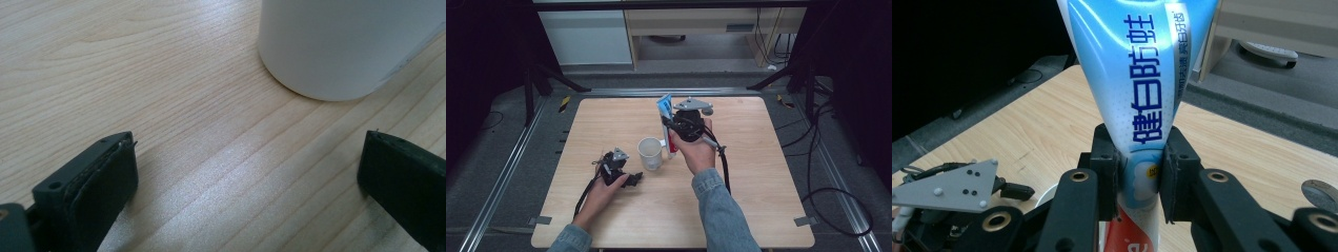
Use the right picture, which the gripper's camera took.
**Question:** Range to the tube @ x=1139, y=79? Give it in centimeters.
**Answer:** About 7.3 cm

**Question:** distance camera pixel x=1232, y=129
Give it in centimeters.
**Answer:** About 40.6 cm

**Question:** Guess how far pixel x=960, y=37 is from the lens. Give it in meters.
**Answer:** About 1.211 m

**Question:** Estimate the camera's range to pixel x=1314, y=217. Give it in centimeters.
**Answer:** About 5.7 cm

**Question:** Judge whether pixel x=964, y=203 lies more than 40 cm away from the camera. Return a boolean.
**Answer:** False

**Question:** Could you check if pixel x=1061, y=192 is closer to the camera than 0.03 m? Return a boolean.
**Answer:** False

